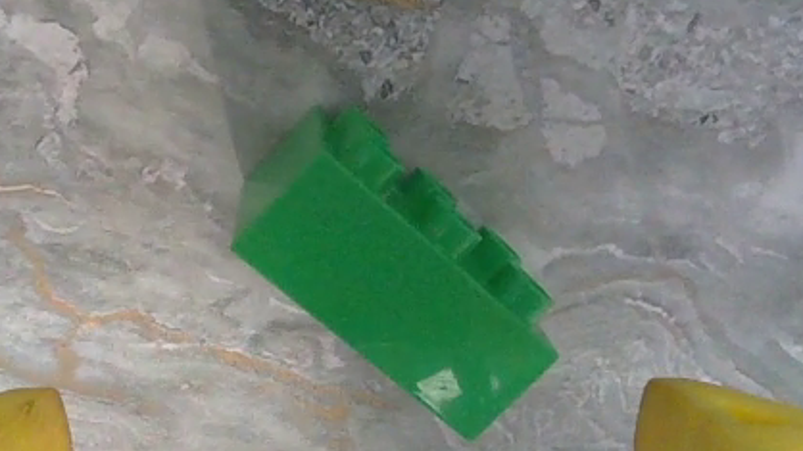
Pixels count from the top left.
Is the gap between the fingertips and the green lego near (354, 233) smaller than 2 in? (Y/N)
Y

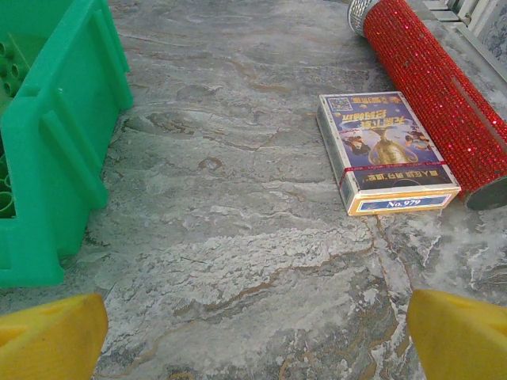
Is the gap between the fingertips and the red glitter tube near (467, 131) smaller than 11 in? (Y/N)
Y

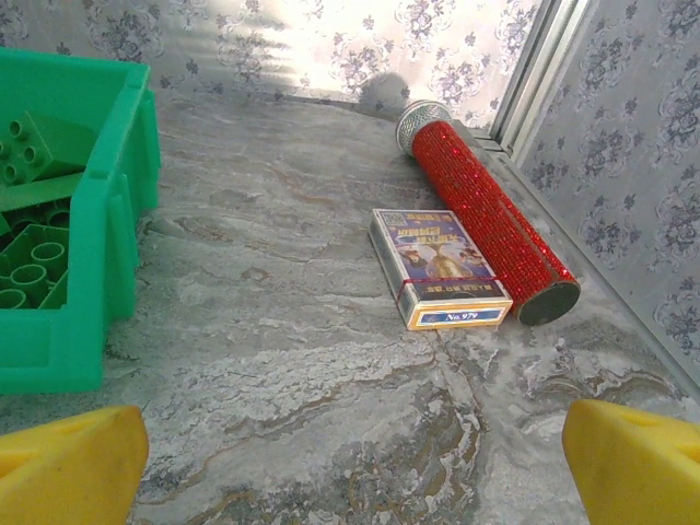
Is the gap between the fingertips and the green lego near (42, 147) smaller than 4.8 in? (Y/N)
N

